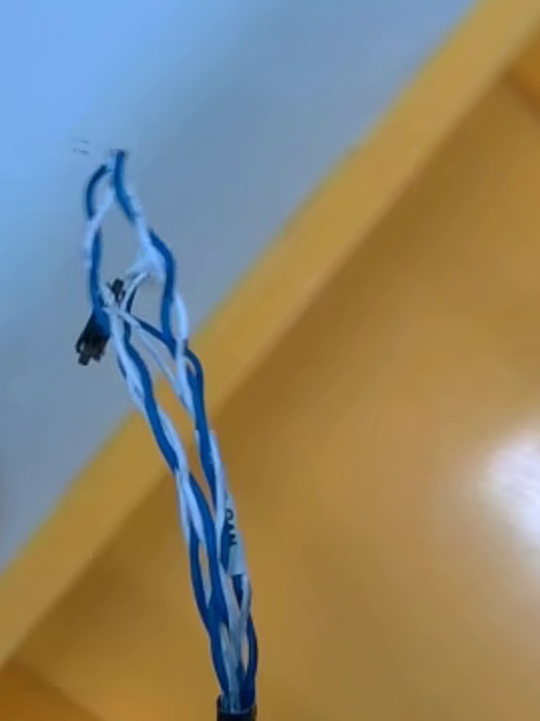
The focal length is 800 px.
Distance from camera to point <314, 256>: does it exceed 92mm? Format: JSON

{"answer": true}

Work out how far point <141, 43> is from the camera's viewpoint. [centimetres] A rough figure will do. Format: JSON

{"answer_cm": 26}

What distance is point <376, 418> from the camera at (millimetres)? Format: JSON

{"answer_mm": 284}

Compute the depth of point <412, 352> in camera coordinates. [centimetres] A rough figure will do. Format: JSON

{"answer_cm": 28}

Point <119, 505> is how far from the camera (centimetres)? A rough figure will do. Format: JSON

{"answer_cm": 21}

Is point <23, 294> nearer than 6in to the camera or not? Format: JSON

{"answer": false}

